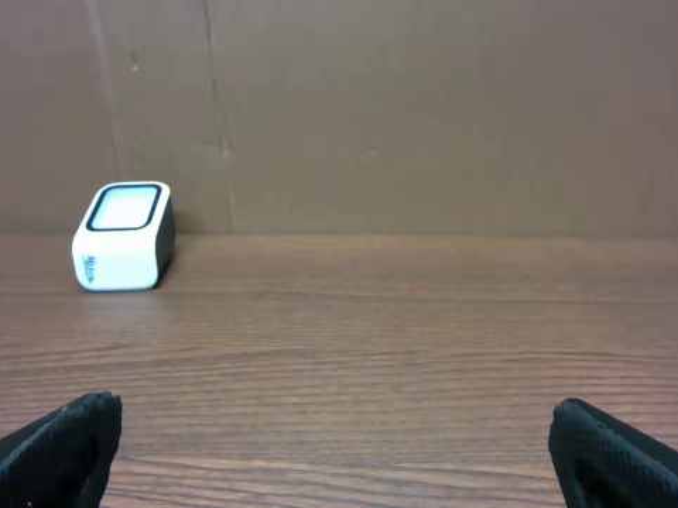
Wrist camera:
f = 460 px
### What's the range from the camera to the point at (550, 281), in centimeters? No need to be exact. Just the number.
51

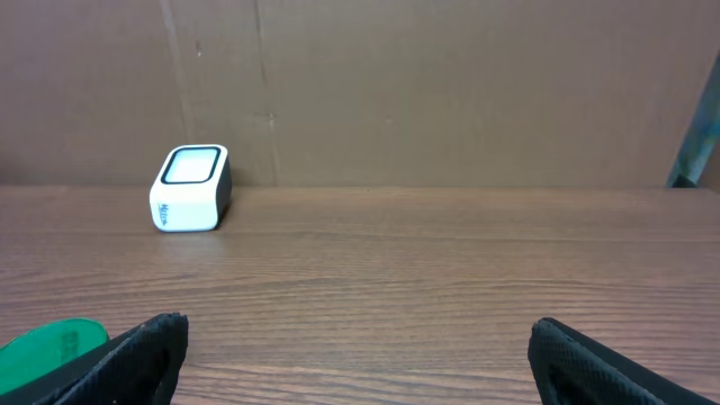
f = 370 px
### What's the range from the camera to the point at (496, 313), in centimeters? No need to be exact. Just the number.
35

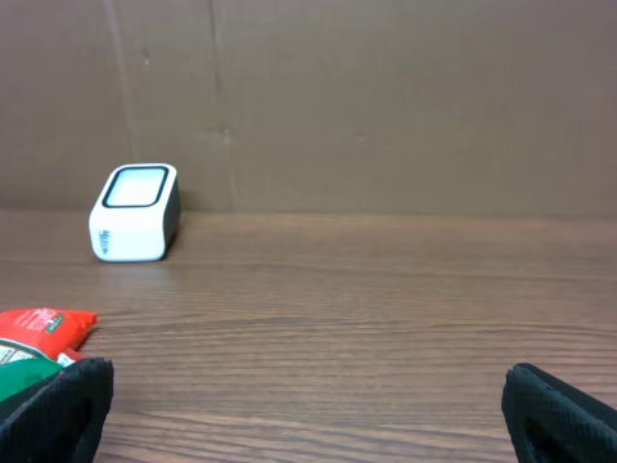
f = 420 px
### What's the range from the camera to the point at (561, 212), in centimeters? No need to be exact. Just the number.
60

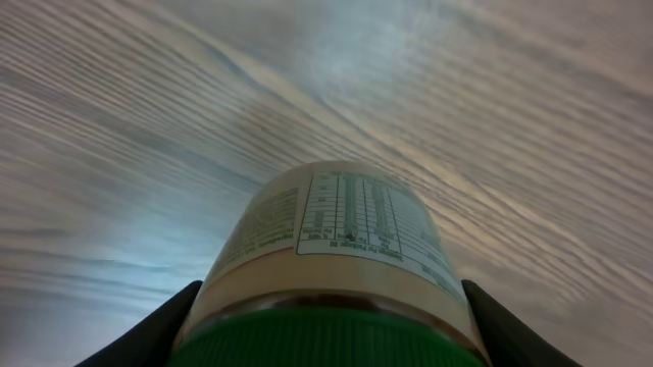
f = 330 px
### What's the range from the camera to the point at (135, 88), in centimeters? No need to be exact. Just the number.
21

